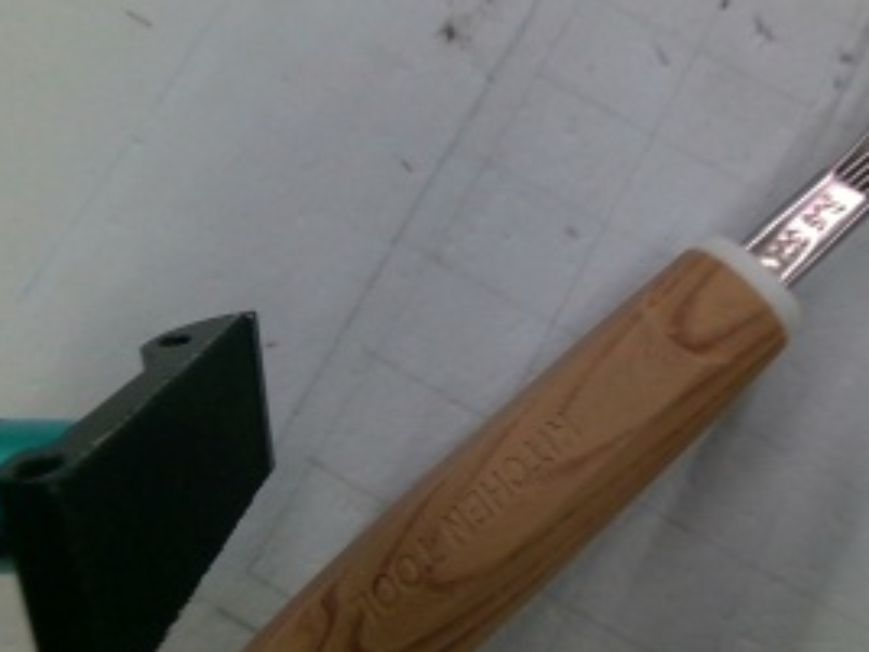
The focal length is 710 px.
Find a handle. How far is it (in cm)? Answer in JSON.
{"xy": [481, 530], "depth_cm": 9.8}
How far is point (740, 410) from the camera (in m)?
0.121
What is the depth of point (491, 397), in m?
0.120
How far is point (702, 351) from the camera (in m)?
0.102
